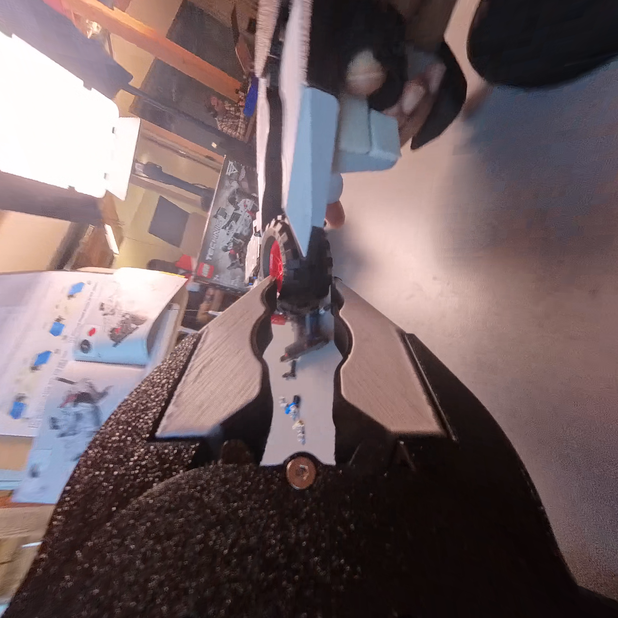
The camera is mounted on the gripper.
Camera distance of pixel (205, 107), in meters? 3.641
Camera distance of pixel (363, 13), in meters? 0.101
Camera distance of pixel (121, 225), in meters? 4.008
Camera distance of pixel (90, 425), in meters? 0.392
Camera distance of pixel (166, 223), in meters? 1.809
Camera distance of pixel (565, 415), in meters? 0.100
